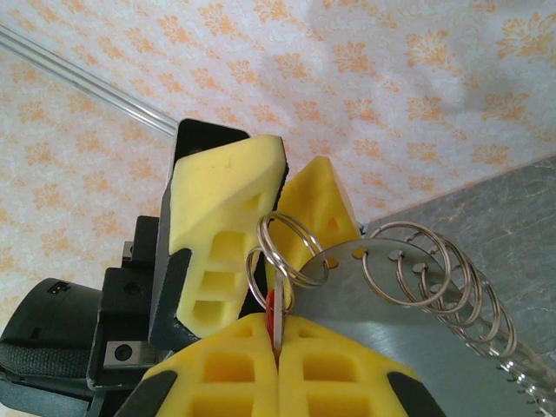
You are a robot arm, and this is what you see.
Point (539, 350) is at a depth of 13.3 inches.
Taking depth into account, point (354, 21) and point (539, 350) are 16.0 inches apart.
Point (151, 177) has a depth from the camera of 29.9 inches.
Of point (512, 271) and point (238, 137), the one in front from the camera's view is point (238, 137).
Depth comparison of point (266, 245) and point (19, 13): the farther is point (19, 13).
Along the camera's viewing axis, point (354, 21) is 15.6 inches out.
